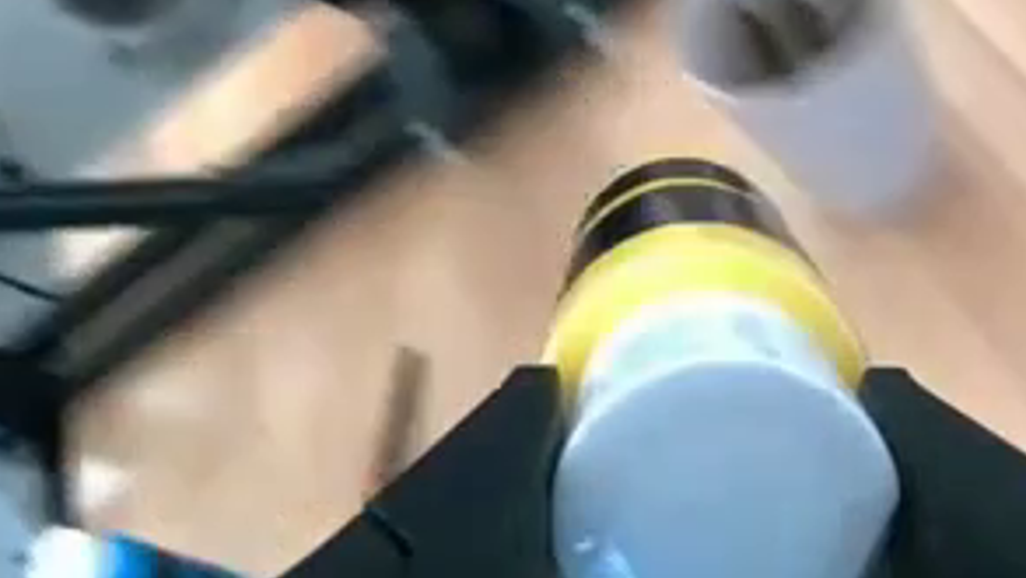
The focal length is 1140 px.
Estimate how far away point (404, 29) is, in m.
0.653
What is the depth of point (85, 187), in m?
0.602
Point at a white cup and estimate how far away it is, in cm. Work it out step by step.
Location: (842, 117)
Edge pixels: (706, 94), (911, 46)
Span in the image = √((911 − 706)² + (94 − 46)²) = 211 px
Real span ≈ 7.5 cm
Distance from the camera = focal length × real span / span in the image = 1140 × 7.5 / 211 = 40.5 cm
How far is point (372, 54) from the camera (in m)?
0.684
